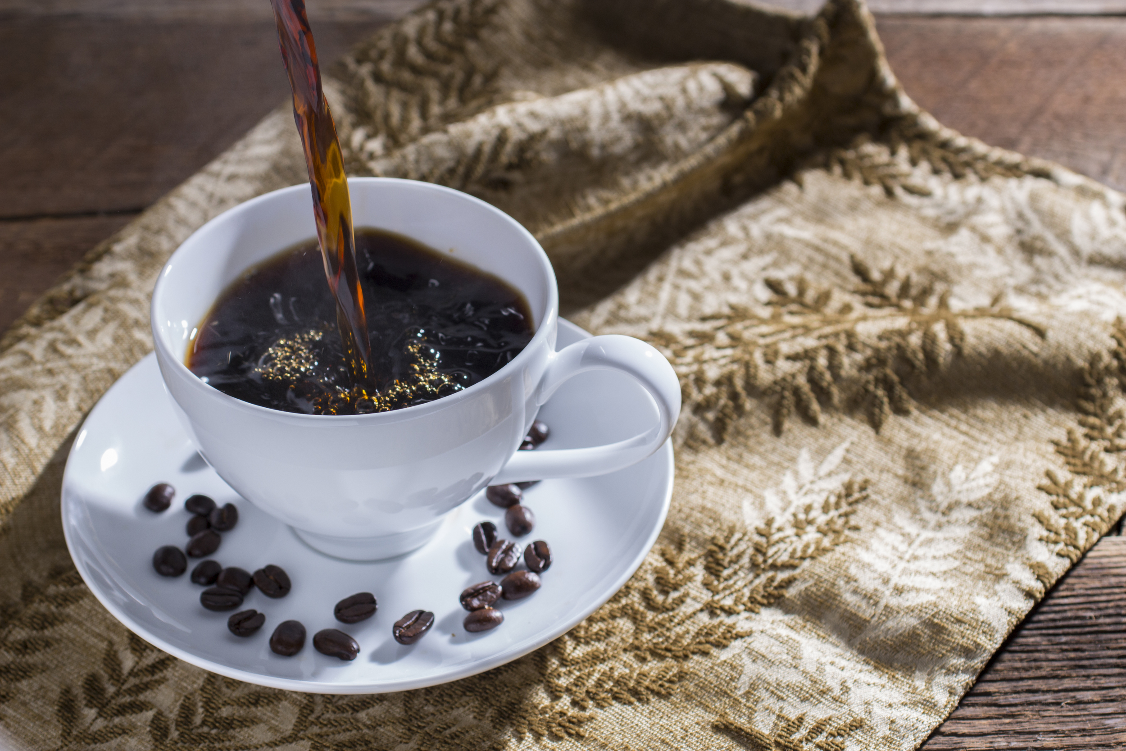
**For this image, is the camera closer to the white saucer at column 319, row 582 or not, when compared with the cup rim at column 372, row 416?
A) No B) Yes**
A

**Of the surface at column 933, row 536 and the white coffee cup at column 408, row 443, is the latter farther from the camera?
A) No B) Yes**
A

**Estimate the camera's range to the surface at column 1018, row 416.
A) 0.685 m B) 1.141 m C) 1.900 m D) 0.411 m**
D

**Estimate the true distance between the surface at column 933, row 536 and the cup rim at column 372, row 416.
A) 0.338 m B) 0.122 m C) 0.241 m D) 0.172 m**
D

**How far from the camera would you say the surface at column 1031, row 558 is?
A) 0.765 m B) 0.365 m C) 1.600 m**
B

